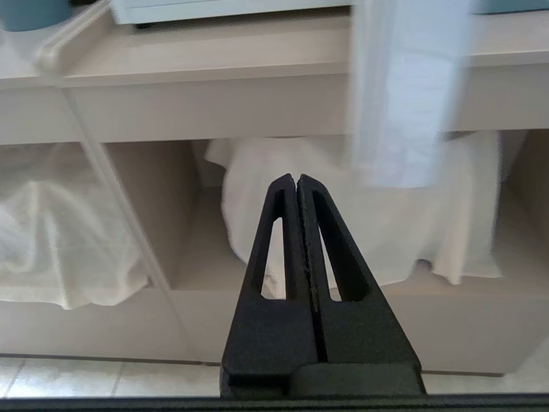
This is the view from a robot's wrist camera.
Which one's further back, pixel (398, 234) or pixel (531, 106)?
pixel (398, 234)
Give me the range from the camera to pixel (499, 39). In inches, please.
17.2
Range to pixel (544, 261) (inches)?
31.3
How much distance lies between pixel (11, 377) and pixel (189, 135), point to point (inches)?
43.3
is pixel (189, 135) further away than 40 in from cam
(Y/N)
N
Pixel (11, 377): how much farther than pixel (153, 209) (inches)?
15.1
